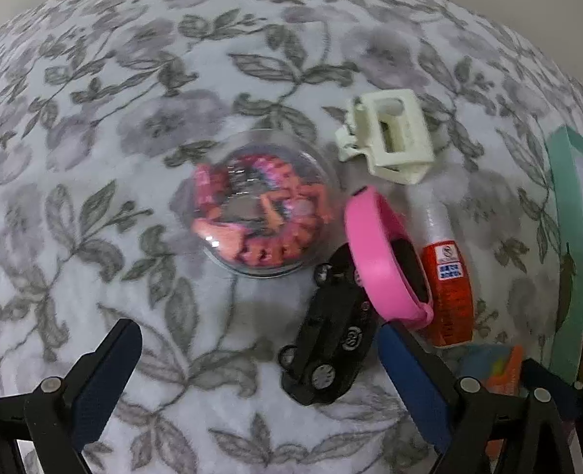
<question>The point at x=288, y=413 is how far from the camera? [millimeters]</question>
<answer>about 128 millimeters</answer>
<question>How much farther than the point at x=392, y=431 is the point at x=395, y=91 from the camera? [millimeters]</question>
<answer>about 26 millimeters</answer>
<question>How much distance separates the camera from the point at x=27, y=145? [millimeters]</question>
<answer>about 167 millimeters</answer>
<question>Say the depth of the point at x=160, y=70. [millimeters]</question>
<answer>about 186 millimeters</answer>
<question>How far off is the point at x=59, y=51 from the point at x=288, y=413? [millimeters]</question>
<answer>about 392 millimeters</answer>
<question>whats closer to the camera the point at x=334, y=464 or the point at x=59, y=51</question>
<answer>the point at x=334, y=464</answer>
